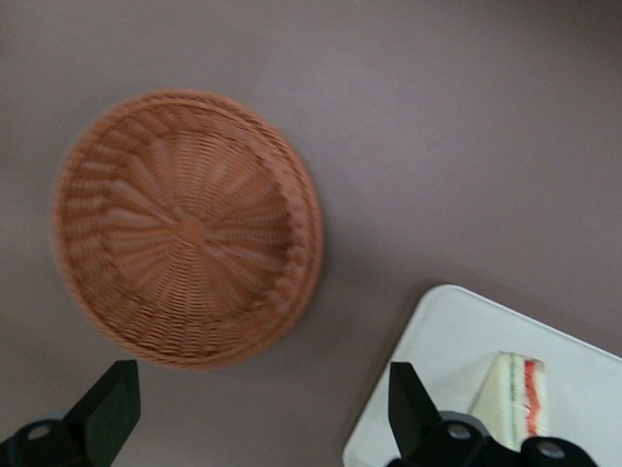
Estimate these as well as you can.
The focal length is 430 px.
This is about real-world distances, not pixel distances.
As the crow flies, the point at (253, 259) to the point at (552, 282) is 32 cm.
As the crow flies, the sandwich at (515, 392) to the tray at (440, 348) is 9 cm.
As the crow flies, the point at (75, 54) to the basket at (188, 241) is 25 cm.
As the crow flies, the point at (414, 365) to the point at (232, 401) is 22 cm.
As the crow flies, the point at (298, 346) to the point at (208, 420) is 15 cm.
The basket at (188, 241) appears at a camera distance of 48 cm.
